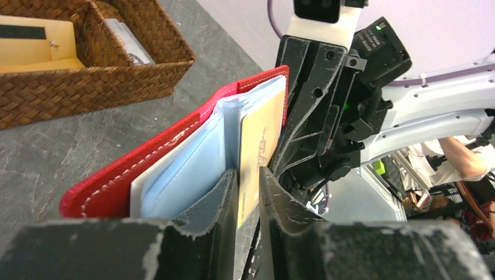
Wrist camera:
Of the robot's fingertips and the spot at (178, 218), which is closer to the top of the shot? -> The robot's fingertips.
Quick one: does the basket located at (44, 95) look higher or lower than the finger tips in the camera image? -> Higher.
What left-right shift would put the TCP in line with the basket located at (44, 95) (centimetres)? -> Left 18.5 cm.
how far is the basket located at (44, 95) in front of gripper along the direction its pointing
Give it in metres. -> 0.096 m.
